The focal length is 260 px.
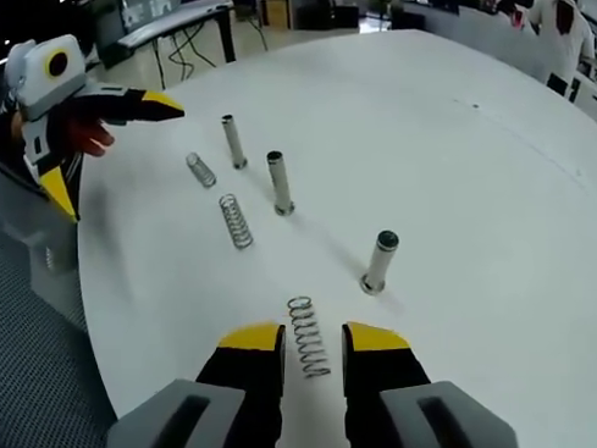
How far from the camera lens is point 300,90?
0.373 m

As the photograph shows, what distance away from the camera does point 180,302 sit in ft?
0.571

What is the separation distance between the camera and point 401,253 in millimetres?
183

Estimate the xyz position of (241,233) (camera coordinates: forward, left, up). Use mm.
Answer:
(205, 46, -8)

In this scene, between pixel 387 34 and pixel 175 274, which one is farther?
pixel 387 34

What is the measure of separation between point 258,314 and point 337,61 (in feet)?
1.680

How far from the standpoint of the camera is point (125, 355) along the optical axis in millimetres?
146

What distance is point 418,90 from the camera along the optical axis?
0.362 metres

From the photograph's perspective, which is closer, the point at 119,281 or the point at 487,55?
the point at 119,281

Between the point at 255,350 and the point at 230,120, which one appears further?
the point at 230,120

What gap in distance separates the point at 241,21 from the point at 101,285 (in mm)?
5599

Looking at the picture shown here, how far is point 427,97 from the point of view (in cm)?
34.7

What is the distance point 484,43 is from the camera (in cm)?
66.8

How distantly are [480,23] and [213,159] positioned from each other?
47.55 inches

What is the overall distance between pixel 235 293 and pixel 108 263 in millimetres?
143

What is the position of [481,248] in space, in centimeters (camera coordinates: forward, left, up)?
(17.6, -15.2, -2.2)

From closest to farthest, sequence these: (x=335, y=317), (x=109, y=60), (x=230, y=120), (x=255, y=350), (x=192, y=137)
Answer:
1. (x=255, y=350)
2. (x=335, y=317)
3. (x=230, y=120)
4. (x=192, y=137)
5. (x=109, y=60)

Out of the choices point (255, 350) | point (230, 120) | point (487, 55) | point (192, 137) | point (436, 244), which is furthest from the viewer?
point (487, 55)

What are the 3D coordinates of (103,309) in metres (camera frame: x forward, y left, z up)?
(0.171, 0.172, -0.077)

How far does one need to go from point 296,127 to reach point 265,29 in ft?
16.398

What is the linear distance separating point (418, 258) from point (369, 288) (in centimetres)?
4.6

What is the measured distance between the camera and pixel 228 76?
45.8 cm

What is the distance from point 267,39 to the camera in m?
3.369
